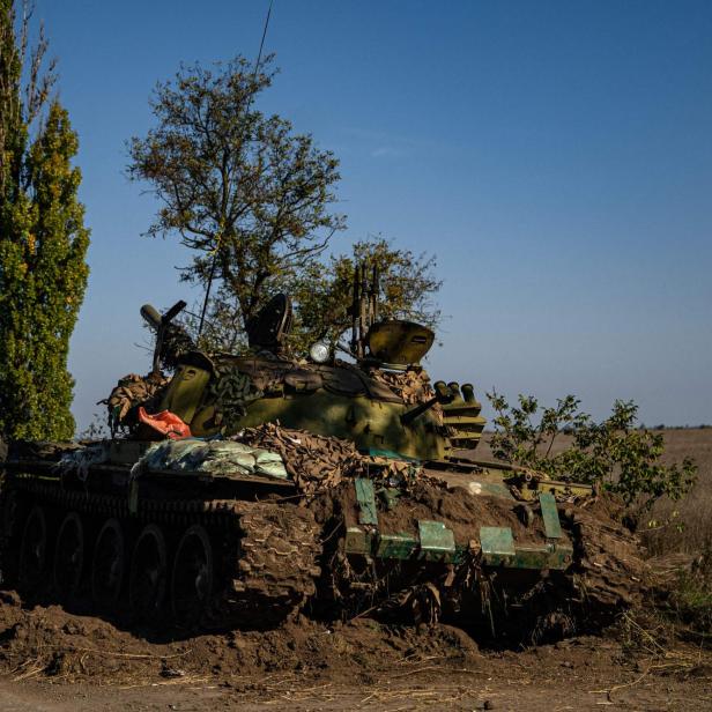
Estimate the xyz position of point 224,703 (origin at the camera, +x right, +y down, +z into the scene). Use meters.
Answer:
(-0.81, 2.13, 6.53)

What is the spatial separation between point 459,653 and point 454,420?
377 centimetres

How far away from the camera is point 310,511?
788 cm

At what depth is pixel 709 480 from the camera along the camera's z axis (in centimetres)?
2364

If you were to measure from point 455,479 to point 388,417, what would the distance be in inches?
71.8

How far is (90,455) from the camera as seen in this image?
411 inches

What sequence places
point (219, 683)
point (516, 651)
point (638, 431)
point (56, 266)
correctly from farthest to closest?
point (56, 266), point (638, 431), point (516, 651), point (219, 683)

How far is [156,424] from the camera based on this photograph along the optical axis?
9.30 metres

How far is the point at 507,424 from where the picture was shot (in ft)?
49.9

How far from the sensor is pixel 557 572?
28.5 ft

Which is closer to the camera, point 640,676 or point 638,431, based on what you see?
point 640,676

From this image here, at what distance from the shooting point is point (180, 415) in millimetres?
10312

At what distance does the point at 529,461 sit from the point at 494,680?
7.36 m

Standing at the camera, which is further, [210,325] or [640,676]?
[210,325]

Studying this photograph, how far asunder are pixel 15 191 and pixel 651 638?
548 inches

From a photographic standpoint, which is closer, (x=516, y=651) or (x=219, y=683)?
(x=219, y=683)

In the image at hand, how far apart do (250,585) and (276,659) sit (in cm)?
77

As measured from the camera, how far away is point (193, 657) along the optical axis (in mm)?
7750

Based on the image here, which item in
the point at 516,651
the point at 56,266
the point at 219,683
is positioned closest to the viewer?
the point at 219,683

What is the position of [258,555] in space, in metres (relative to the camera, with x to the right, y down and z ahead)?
(-0.68, 1.39, 7.40)

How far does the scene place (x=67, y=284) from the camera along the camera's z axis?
60.3 ft

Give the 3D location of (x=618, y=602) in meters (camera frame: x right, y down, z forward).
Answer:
(2.13, 2.00, 8.63)

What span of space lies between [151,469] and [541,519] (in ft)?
10.6
